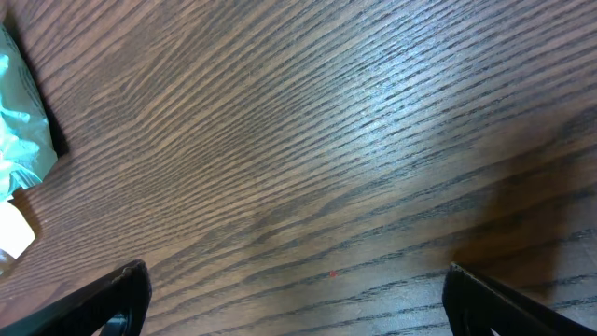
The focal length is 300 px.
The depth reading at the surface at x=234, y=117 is 5 inches.
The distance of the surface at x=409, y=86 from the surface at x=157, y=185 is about 5 inches.
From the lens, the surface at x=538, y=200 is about 4 inches away.
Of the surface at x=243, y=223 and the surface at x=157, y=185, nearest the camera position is the surface at x=243, y=223.
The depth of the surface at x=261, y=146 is 5 inches.
